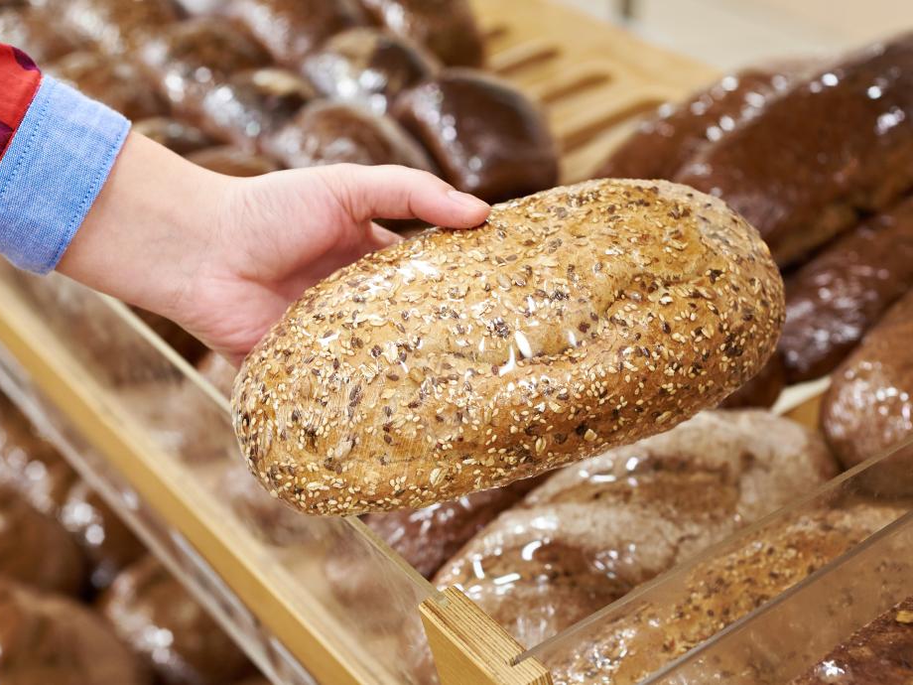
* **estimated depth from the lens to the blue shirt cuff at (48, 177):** 77.0 centimeters
